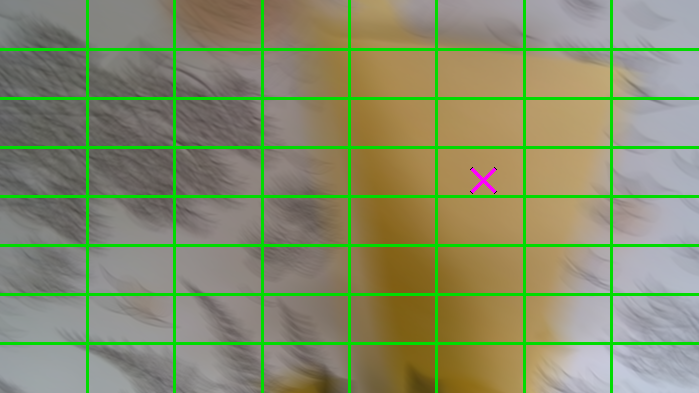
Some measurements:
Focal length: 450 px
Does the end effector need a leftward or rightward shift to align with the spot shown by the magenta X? right
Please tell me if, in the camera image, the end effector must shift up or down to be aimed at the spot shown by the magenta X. up
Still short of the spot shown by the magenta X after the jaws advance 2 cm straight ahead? Yep
